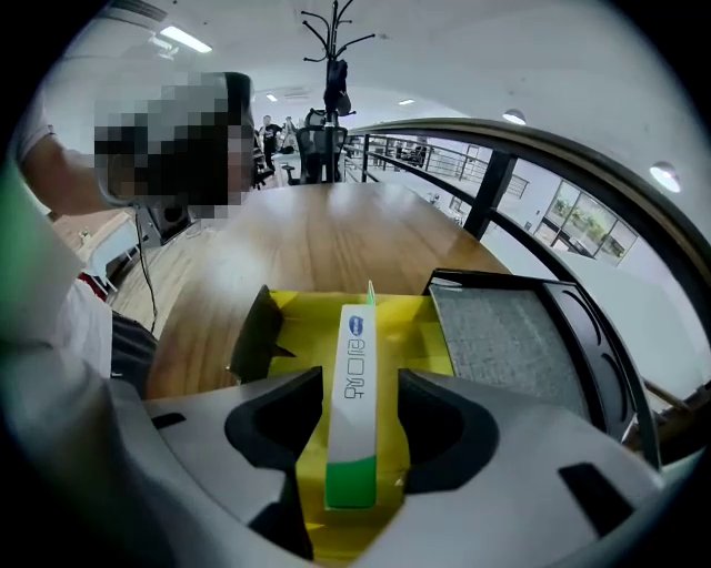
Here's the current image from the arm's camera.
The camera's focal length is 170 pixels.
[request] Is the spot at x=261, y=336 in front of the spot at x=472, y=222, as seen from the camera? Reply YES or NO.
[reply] YES
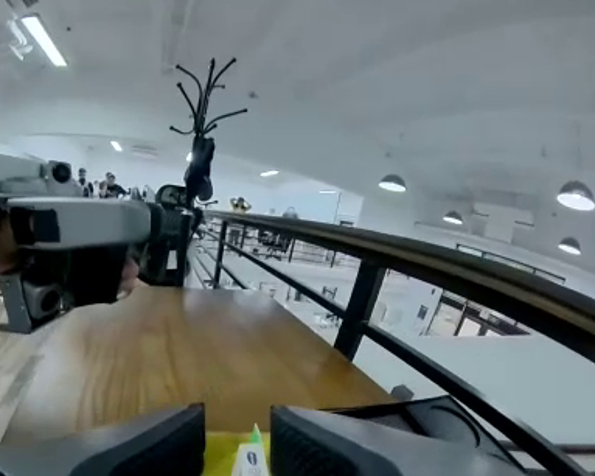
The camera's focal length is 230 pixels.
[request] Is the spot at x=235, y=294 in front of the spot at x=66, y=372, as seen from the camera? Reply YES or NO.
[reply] NO
